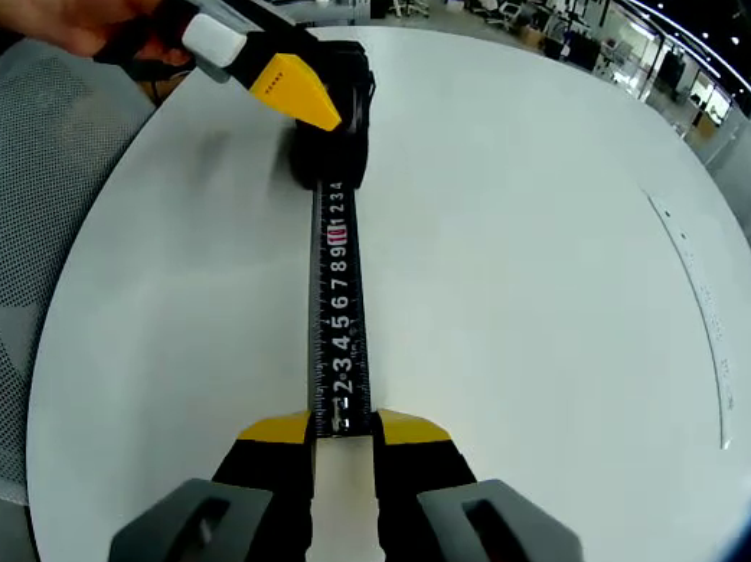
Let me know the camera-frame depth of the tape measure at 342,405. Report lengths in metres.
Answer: 0.116 metres, roughly.
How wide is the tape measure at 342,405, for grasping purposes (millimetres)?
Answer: 24 millimetres, roughly.
